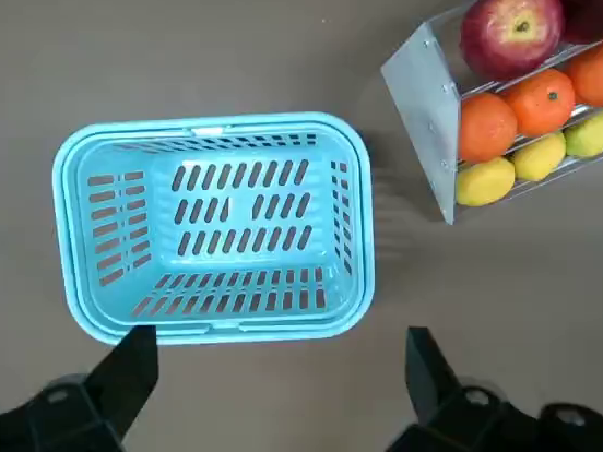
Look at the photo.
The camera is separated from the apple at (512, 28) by 0.336 m.
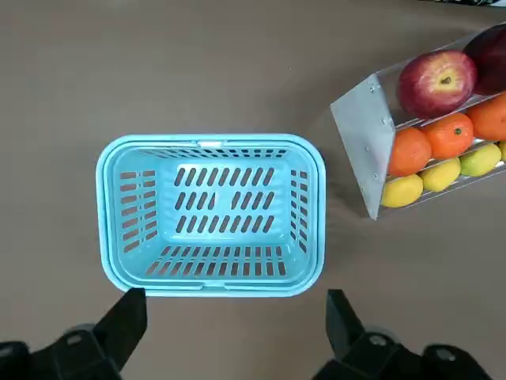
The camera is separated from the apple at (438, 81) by 0.338 m.
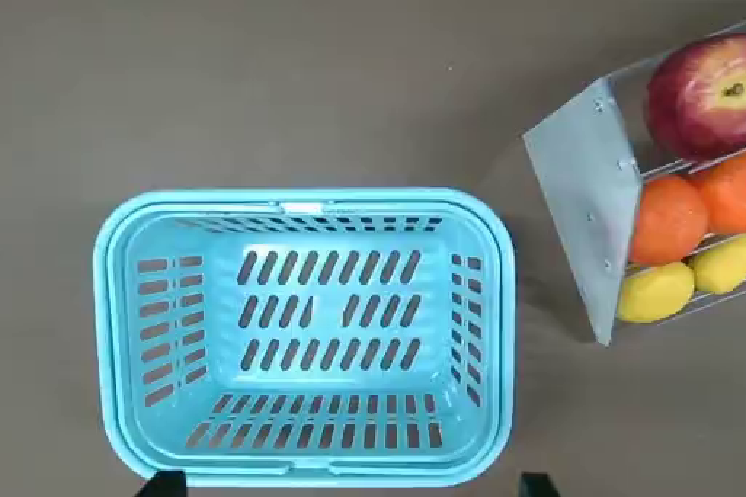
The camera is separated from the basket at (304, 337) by 0.613 m.
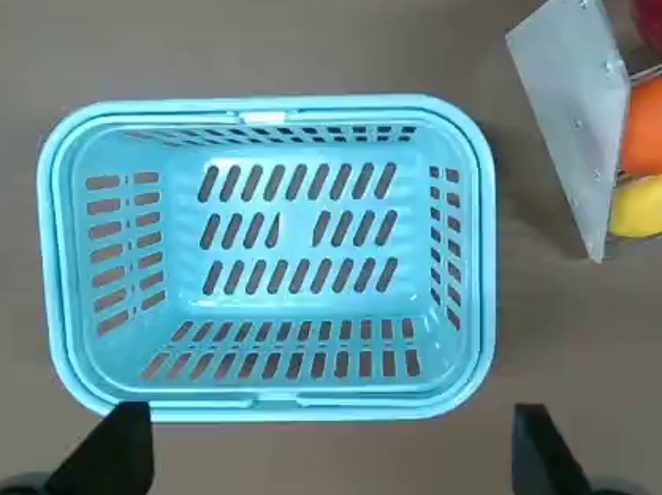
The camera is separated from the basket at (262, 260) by 0.614 m.
